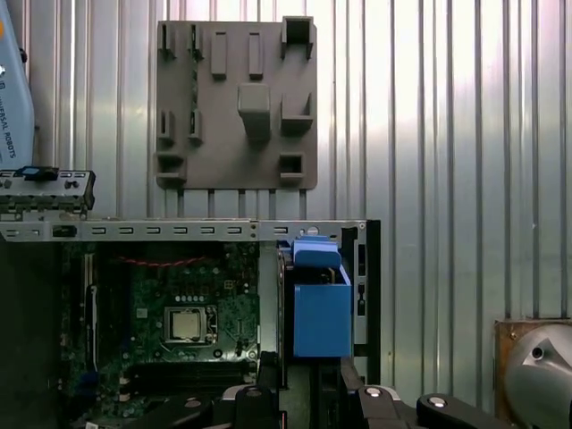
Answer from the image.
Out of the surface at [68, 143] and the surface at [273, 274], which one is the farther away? The surface at [68, 143].
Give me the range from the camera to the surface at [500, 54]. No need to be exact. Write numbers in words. Forty-eight centimetres.
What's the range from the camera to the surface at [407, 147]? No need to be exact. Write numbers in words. Forty-seven centimetres.
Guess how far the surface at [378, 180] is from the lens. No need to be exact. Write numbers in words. Forty-seven centimetres.
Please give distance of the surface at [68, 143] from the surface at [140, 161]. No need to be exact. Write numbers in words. Ten centimetres.
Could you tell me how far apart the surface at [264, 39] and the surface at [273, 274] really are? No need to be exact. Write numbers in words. Thirty-two centimetres.
